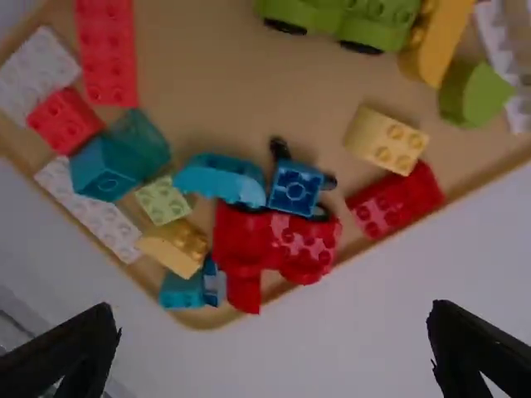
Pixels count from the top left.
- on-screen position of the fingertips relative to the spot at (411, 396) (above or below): above
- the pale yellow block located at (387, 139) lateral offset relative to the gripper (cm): 7.8 to the right
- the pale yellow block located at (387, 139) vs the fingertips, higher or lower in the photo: higher
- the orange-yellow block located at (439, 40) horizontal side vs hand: right
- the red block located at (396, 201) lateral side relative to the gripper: right
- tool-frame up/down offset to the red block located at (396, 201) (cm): 3.1 down
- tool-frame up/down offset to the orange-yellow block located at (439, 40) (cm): 7.5 up
